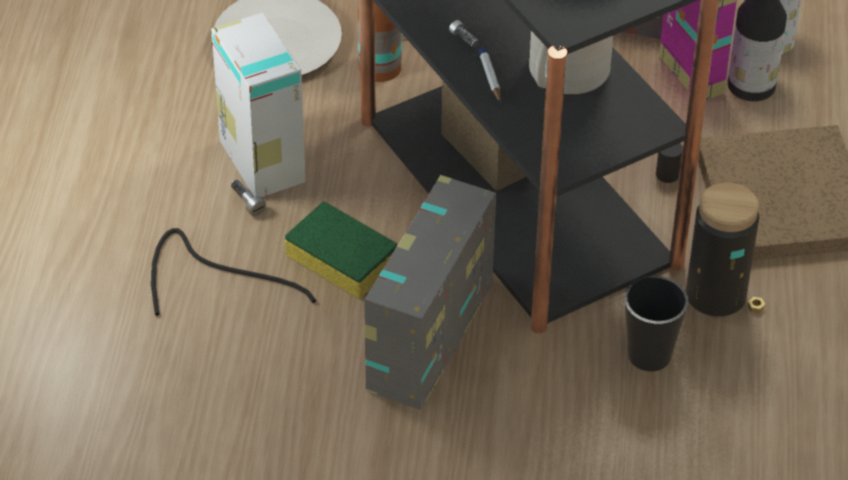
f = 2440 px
### Along the viewing direction, how far away is the bolt near 251,201?
2.79 m

### Distance of pixel 454,39 from the lens?
2.70 m

### How far is pixel 598,247 from me, looking through this camera?
2.76 m

### What's the 3D distance the box near 259,104 to the bolt near 251,201?
0.13 m

### What's the depth of pixel 522,151 in this frame?
2.58 m

### How far from the camera would you say the cylinder near 669,164 is?
2.83 m

